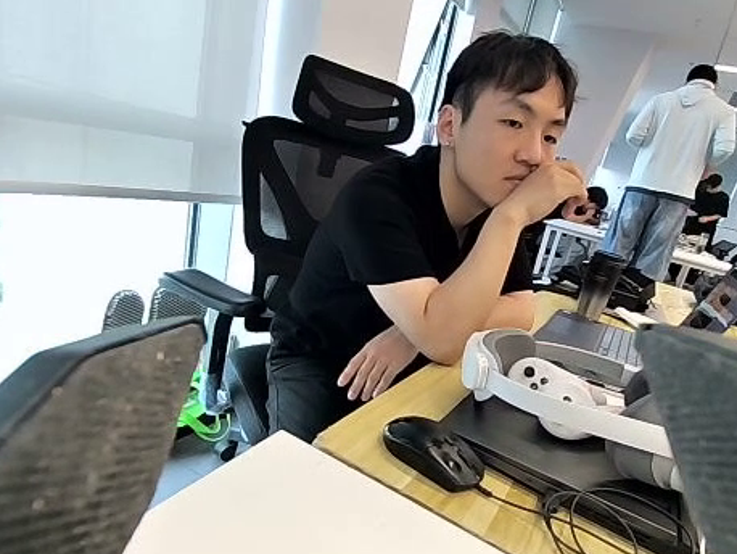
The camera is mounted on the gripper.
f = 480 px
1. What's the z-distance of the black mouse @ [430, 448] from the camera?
roughly 461 millimeters
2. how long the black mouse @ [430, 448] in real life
roughly 105 millimeters
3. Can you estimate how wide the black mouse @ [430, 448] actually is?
roughly 49 millimeters
